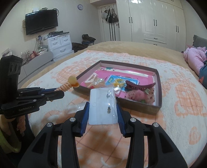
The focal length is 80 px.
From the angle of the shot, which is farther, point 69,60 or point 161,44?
point 161,44

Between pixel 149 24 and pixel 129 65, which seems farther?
pixel 149 24

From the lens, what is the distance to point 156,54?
0.617m

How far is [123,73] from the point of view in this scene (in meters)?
0.362

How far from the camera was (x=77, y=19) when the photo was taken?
1673mm

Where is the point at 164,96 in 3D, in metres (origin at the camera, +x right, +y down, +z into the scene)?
(0.217, 0.039, 0.214)

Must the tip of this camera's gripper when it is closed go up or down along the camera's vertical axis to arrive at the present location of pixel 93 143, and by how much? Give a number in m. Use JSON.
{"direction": "down", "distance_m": 0.089}

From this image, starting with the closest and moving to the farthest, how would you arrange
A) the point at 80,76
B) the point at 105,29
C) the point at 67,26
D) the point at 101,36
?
1. the point at 80,76
2. the point at 67,26
3. the point at 105,29
4. the point at 101,36

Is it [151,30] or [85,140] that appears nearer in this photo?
[85,140]

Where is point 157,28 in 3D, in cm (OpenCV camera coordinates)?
(165.3, -171.3, 151.9)

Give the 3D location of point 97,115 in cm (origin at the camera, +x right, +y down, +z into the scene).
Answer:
(-0.6, 4.1, 10.1)

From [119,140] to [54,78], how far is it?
1.400ft

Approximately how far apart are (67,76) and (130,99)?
0.327 metres

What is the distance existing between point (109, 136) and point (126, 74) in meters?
0.275

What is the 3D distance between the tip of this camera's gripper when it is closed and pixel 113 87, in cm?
3.6

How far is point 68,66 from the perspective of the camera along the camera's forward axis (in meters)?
0.495

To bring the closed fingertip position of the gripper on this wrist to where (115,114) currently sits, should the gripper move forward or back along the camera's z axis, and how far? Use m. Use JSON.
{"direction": "back", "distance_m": 0.029}

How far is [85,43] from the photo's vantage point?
83.07 inches

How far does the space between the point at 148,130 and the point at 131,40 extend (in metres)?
2.751

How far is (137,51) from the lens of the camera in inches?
28.13

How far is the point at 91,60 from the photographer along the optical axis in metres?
0.545

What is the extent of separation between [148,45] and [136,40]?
1.239 meters

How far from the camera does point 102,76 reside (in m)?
0.354

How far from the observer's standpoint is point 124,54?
58.2 cm

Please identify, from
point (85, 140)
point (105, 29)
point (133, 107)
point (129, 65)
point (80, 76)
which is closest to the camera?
point (85, 140)

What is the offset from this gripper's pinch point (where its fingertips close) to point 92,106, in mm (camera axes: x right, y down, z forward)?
(-16, -6, -17)

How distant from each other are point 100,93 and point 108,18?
3.450m
